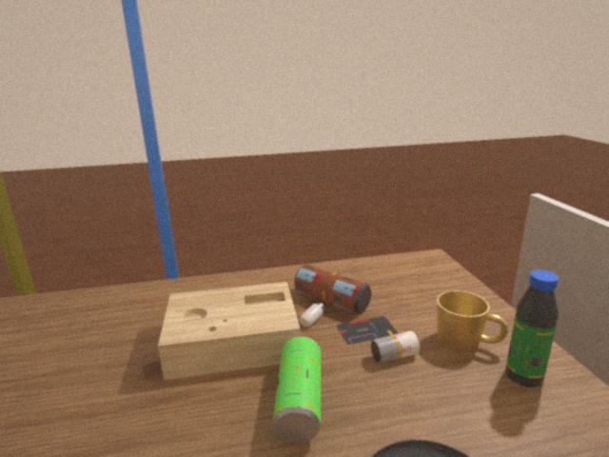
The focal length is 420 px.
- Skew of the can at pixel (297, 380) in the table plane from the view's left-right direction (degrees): 88 degrees
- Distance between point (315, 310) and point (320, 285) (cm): 5.5 cm
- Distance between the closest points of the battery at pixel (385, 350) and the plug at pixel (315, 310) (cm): 10.7 cm
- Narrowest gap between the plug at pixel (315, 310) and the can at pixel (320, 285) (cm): 1.5 cm
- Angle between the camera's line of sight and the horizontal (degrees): 22 degrees
